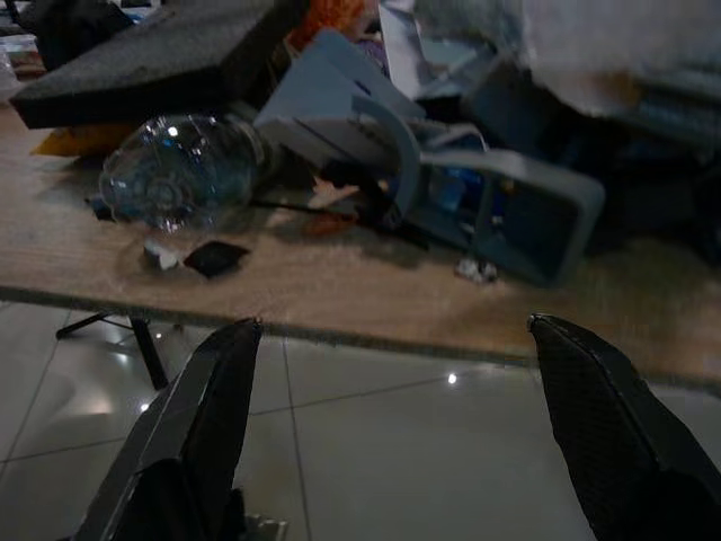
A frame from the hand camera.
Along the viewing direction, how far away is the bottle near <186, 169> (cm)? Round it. I'd say 22 centimeters.
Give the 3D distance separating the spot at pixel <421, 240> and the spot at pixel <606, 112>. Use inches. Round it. It's about 4 inches.
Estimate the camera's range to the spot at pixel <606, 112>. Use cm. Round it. Roughly 19 centimeters.
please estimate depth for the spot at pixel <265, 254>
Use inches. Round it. Close to 9 inches.
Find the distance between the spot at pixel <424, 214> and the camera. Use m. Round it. The spot at pixel <424, 214> sits about 0.22 meters away.
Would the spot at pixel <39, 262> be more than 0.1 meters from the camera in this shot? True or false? true
